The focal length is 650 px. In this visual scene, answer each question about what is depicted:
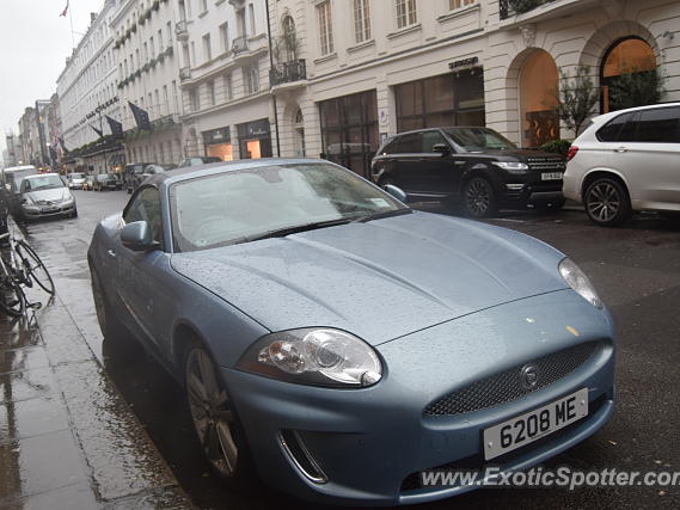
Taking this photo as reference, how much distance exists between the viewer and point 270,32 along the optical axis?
32.9 meters

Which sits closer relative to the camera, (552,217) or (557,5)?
(552,217)

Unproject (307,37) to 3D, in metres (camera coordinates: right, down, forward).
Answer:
(-1.52, -10.20, 30.46)

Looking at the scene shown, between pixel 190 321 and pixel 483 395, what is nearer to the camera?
pixel 483 395

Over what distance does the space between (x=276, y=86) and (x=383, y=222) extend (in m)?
29.3

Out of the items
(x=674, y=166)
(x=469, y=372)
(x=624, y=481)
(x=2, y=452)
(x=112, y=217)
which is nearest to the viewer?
(x=469, y=372)

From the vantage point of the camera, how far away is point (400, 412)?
2.25m

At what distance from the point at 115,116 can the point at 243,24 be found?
37.1m

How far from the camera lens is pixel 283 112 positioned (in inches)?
1322

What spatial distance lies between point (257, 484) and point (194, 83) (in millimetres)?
44319

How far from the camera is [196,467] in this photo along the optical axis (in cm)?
320

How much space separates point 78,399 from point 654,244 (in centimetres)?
714

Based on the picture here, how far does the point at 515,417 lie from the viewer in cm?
240

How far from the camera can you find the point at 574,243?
894cm

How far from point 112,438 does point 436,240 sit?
81.8 inches

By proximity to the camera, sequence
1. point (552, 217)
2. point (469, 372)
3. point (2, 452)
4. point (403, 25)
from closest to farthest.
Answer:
point (469, 372)
point (2, 452)
point (552, 217)
point (403, 25)

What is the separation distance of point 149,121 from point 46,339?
5125 centimetres

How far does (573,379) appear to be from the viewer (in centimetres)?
262

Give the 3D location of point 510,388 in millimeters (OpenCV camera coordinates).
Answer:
(635, 498, 2430)

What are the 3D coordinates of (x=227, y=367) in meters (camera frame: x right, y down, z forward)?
(-0.45, 0.45, 2.60)

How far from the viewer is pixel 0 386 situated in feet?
15.1

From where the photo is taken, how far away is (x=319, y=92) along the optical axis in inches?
1190

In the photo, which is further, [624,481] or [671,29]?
[671,29]
